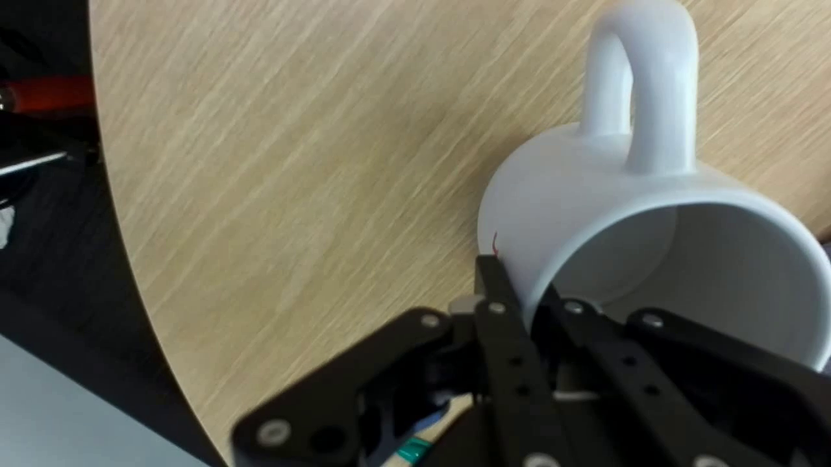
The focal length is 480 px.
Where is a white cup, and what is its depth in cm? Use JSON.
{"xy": [748, 266], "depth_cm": 16.1}
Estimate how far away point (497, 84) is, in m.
0.212
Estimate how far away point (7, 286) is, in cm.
120.9
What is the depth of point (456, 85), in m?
0.214
